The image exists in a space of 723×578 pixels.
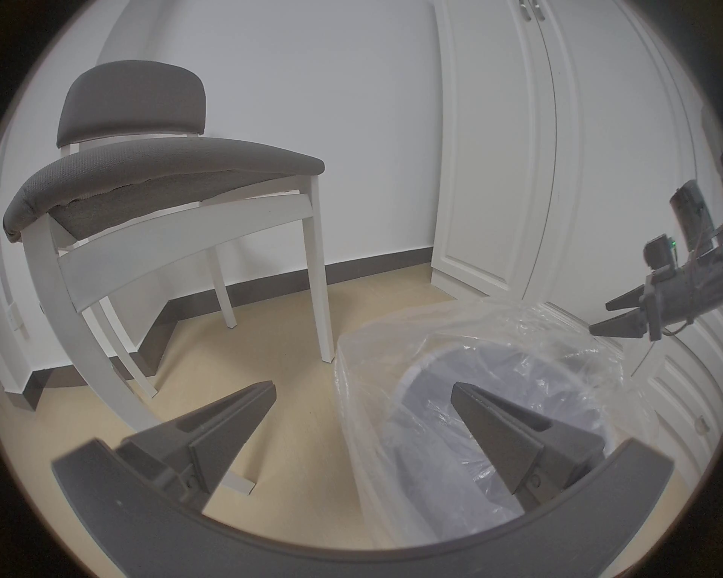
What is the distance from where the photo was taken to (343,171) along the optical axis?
669 millimetres

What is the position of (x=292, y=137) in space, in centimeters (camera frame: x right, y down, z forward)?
(-23.3, -51.8, 53.7)

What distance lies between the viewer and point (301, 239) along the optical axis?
71.0cm

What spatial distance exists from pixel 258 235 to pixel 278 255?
0.10 metres

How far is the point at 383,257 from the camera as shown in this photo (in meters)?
0.93

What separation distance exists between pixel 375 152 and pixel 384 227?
0.32 meters

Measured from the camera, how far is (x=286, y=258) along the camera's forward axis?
715 mm

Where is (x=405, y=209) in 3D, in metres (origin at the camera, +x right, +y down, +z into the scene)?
(0.209, -0.382, 0.867)

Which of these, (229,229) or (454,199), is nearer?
(229,229)

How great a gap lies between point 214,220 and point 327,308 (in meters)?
0.29

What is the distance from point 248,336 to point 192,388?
22.7cm

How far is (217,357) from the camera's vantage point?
45.6 centimetres

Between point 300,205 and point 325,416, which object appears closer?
point 300,205

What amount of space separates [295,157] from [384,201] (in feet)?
2.17

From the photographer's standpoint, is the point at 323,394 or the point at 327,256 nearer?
the point at 323,394

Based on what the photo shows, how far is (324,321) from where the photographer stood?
41.3 centimetres

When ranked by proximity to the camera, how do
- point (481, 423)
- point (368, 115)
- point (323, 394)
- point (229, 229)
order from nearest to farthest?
point (481, 423) < point (229, 229) < point (323, 394) < point (368, 115)

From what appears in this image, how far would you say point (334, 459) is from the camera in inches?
10.57

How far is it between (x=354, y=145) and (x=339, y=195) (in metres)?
0.21

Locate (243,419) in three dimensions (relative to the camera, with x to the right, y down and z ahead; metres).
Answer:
(-0.048, 0.053, 0.062)

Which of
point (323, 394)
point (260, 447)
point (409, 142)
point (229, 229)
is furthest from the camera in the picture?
point (409, 142)

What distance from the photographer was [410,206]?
874 mm

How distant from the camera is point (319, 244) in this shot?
1.128 ft
